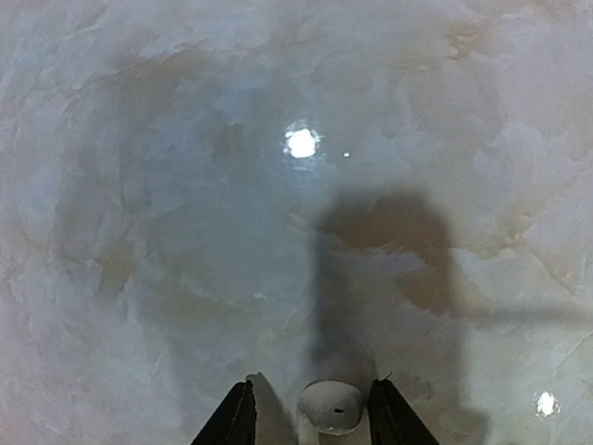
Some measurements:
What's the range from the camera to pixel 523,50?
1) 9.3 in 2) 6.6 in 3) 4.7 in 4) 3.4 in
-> 4) 3.4 in
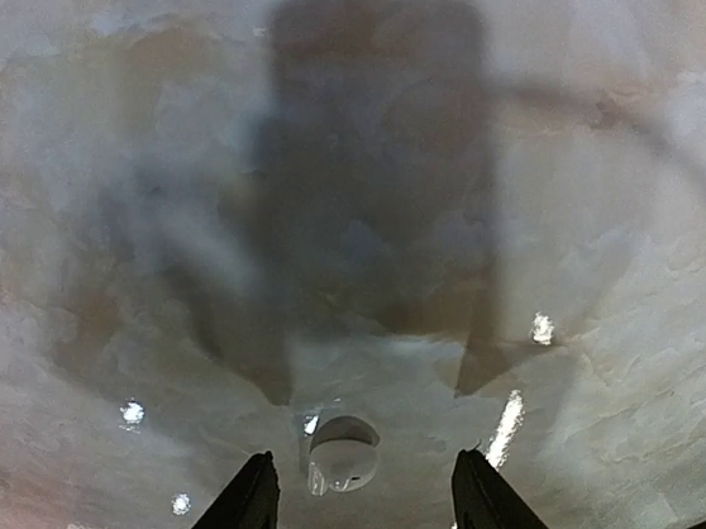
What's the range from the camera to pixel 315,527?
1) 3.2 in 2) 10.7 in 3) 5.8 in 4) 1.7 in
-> 3) 5.8 in
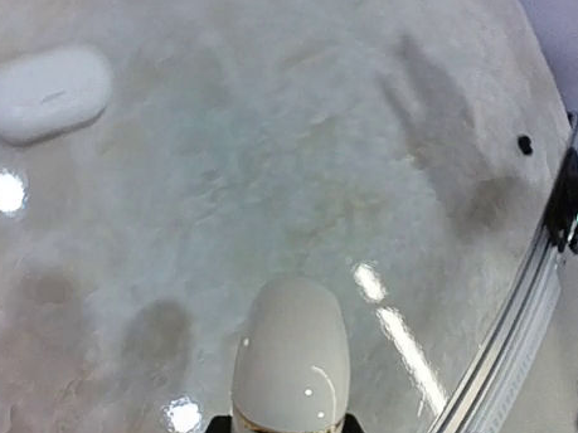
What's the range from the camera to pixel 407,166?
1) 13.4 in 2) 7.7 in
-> 1) 13.4 in
